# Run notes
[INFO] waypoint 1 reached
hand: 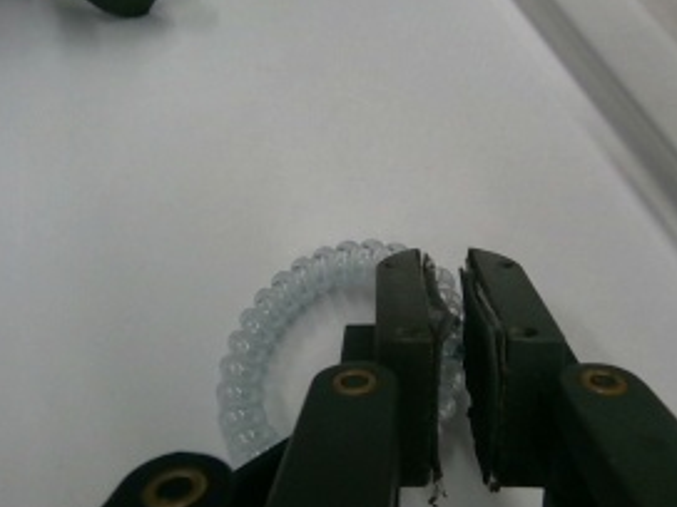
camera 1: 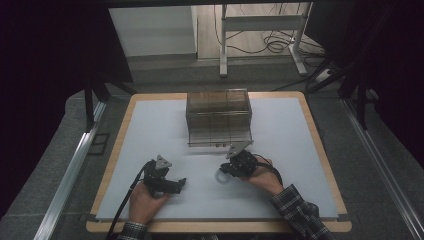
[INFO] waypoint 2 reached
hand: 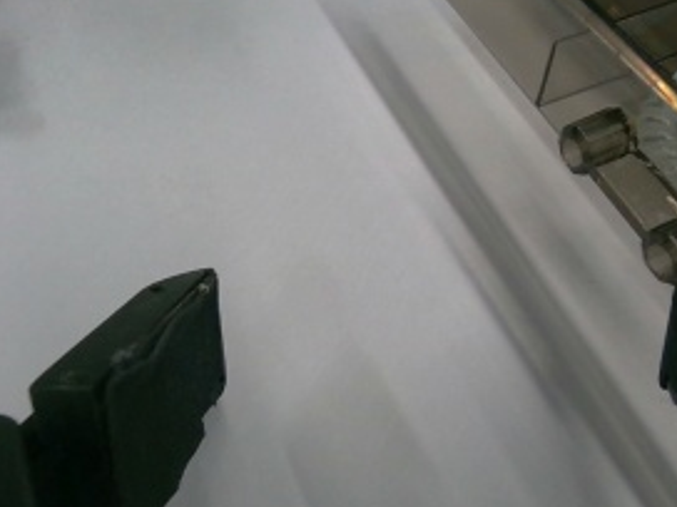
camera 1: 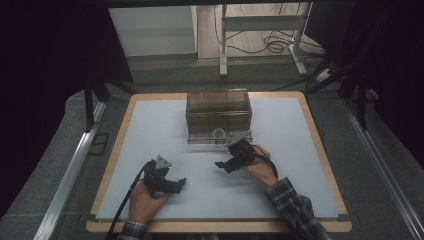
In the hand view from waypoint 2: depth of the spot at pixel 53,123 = 16.9 cm
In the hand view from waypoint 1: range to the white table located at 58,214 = 14.4 cm
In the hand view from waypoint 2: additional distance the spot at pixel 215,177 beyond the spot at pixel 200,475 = 4.2 cm
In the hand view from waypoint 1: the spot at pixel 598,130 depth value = 13.7 cm
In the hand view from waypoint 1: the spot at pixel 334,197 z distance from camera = 13.8 cm
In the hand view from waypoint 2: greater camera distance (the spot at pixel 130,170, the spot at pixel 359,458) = the spot at pixel 130,170
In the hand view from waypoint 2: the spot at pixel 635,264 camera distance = 13.5 cm
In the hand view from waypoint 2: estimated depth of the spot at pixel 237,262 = 14.1 cm
